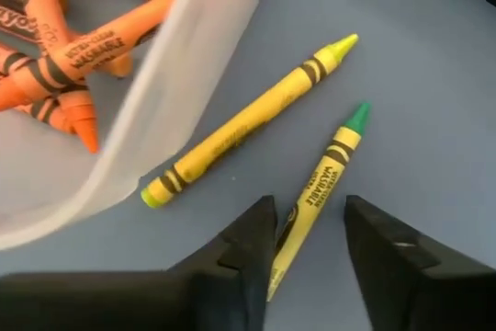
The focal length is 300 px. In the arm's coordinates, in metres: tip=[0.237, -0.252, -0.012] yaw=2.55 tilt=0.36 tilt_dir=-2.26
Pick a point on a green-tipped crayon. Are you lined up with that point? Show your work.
Green-tipped crayon: pixel (321, 188)
Going straight down, the gripper lands at: (309, 216)
Gap right in the image: about 0.004 m
Gap up in the image: about 0.011 m
Image right, in the arm's axes = (cos(yaw), sin(yaw)) = (cos(2.55), sin(2.55)) = (-0.830, 0.558)
Image up, in the arm's axes = (-sin(yaw), cos(yaw)) = (-0.558, -0.830)
Move = gap right * image right + gap up * image up = 0.004 * (-0.830, 0.558) + 0.011 * (-0.558, -0.830) = (-0.009, -0.007) m
Goal = tip + move = (0.237, -0.252) + (-0.009, -0.007) = (0.228, -0.259) m
Length of the move = sqrt((-0.009)^2 + (-0.007)^2) = 0.011 m
Lined up (within 0.02 m)? 0.011 < 0.02, so yes
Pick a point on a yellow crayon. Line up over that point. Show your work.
Yellow crayon: pixel (248, 119)
Going straight down, the gripper lands at: (309, 216)
Gap right in the image: about -0.021 m
Gap up in the image: about 0.034 m
Image right, in the arm's axes = (cos(yaw), sin(yaw)) = (cos(2.55), sin(2.55)) = (-0.830, 0.558)
Image up, in the arm's axes = (-sin(yaw), cos(yaw)) = (-0.558, -0.830)
Move = gap right * image right + gap up * image up = -0.021 * (-0.830, 0.558) + 0.034 * (-0.558, -0.830) = (-0.002, -0.040) m
Goal = tip + move = (0.237, -0.252) + (-0.002, -0.040) = (0.235, -0.292) m
Length of the move = sqrt((-0.002)^2 + (-0.040)^2) = 0.040 m
Lined up to begin with (within 0.02 m)? 0.040 >= 0.02, so no
